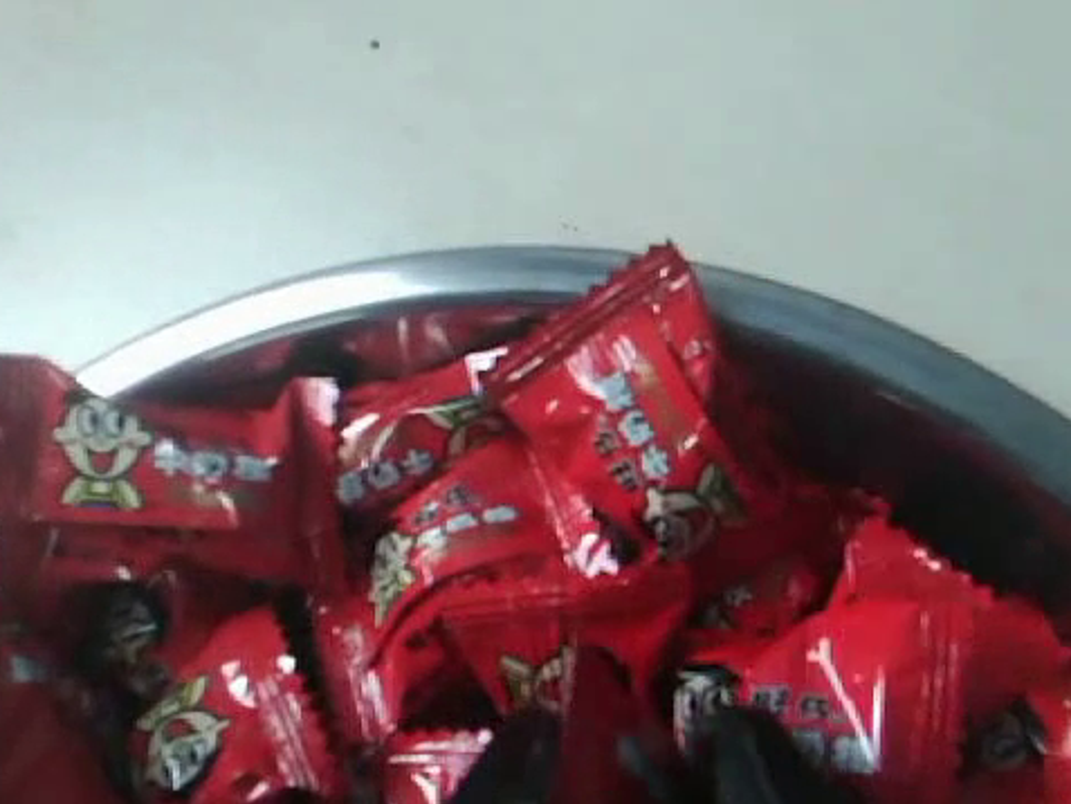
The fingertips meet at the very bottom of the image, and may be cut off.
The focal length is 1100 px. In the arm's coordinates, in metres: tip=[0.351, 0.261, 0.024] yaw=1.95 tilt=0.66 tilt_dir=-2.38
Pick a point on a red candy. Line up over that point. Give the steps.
Red candy: pixel (607, 766)
Where the gripper would land: (641, 785)
Error right in the picture: about 0.000 m
Error up in the picture: about 0.002 m
Picture right, in the arm's axes = (cos(yaw), sin(yaw)) = (cos(1.95), sin(1.95)) = (-0.370, 0.929)
Picture up, in the arm's axes = (-sin(yaw), cos(yaw)) = (-0.929, -0.370)
Move = error right * picture right + error up * picture up = 0.000 * (-0.370, 0.929) + 0.002 * (-0.929, -0.370) = (-0.002, -0.001) m
Goal = tip + move = (0.351, 0.261) + (-0.002, -0.001) = (0.349, 0.260) m
Distance to move = sqrt((-0.002)^2 + (-0.001)^2) = 0.002 m
Lined up before the move (within 0.02 m)? 0.002 < 0.02, so yes
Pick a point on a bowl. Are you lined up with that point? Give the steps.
Bowl: pixel (1009, 430)
Where the gripper would land: (641, 785)
Error right in the picture: about 0.042 m
Error up in the picture: about 0.039 m
Picture right, in the arm's axes = (cos(yaw), sin(yaw)) = (cos(1.95), sin(1.95)) = (-0.370, 0.929)
Picture up, in the arm's axes = (-sin(yaw), cos(yaw)) = (-0.929, -0.370)
Move = error right * picture right + error up * picture up = 0.042 * (-0.370, 0.929) + 0.039 * (-0.929, -0.370) = (-0.052, 0.025) m
Goal = tip + move = (0.351, 0.261) + (-0.052, 0.025) = (0.299, 0.286) m
Distance to move = sqrt((-0.052)^2 + 0.025^2) = 0.058 m
Lined up (within 0.02 m)? 0.058 >= 0.02, so no
